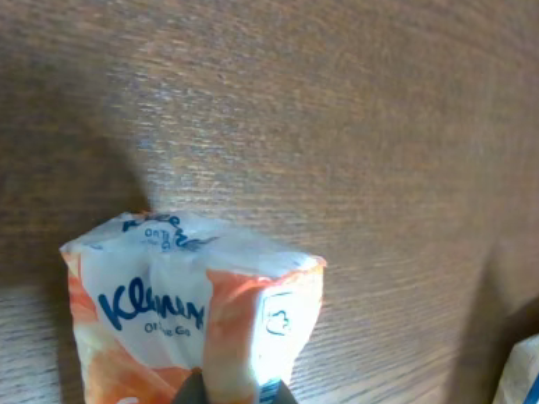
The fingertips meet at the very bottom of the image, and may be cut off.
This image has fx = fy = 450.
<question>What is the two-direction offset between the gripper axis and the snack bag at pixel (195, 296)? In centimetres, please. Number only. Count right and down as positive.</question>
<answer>(-1, -3)</answer>
